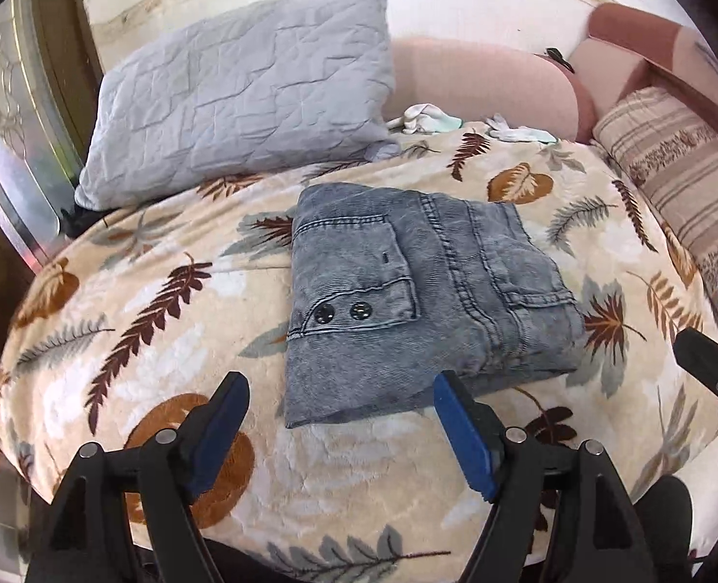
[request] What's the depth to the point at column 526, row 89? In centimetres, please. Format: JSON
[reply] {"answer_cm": 50.9}
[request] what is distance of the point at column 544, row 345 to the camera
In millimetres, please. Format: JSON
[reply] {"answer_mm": 173}
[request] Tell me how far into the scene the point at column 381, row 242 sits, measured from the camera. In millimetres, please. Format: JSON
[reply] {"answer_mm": 220}
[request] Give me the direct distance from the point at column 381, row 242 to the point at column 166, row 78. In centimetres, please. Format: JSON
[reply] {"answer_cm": 47.6}
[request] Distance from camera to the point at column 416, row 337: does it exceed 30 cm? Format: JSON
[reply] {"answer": false}
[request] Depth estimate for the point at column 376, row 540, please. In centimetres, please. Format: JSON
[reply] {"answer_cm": 13.8}
